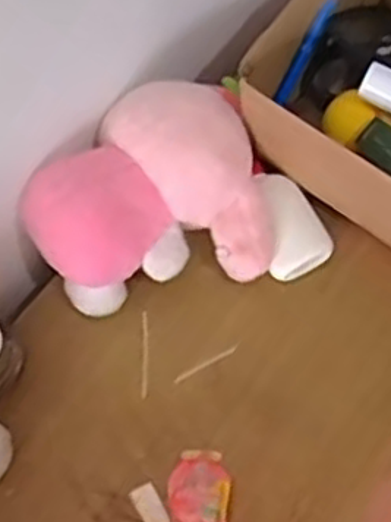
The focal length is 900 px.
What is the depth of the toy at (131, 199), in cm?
78.2
